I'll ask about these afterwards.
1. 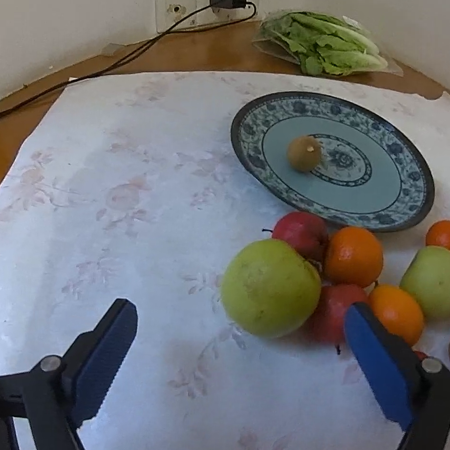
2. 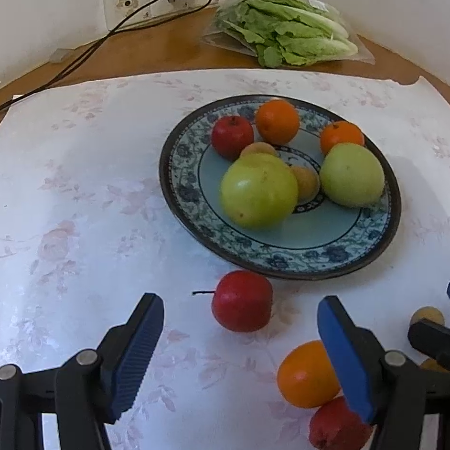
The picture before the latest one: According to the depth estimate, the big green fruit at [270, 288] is 11.6 cm from the camera.
